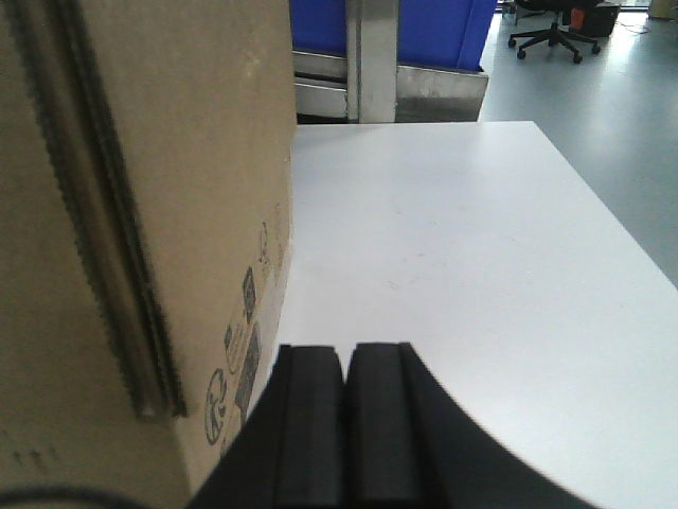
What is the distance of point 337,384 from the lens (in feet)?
0.309

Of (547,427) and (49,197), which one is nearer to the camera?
(49,197)

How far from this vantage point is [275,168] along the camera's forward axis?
0.304 meters

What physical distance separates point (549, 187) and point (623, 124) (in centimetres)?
230.1

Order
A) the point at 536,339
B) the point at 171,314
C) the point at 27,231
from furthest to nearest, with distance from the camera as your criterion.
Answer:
the point at 536,339
the point at 171,314
the point at 27,231

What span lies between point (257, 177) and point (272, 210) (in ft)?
0.169

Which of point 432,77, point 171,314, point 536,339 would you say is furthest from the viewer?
point 432,77

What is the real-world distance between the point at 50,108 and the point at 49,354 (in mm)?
61

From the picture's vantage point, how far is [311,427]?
81mm

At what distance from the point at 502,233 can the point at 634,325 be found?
0.128m

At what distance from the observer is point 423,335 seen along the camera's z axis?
354 mm

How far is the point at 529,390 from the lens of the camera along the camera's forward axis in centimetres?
31.3

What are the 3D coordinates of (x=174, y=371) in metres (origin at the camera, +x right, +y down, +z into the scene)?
(-0.043, 0.036, 0.139)

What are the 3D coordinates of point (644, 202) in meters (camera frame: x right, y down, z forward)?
(1.077, -0.117, 1.885)

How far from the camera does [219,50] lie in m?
0.177

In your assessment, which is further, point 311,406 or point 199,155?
point 199,155

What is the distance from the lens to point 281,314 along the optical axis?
0.374 m

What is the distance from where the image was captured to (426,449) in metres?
0.073

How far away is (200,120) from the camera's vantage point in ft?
0.503

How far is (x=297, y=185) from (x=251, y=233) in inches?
11.91

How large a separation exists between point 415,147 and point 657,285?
11.67 inches

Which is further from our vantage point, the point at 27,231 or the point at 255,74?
the point at 255,74

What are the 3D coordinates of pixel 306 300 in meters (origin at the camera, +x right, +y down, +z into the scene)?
(-0.023, 0.048, 0.387)
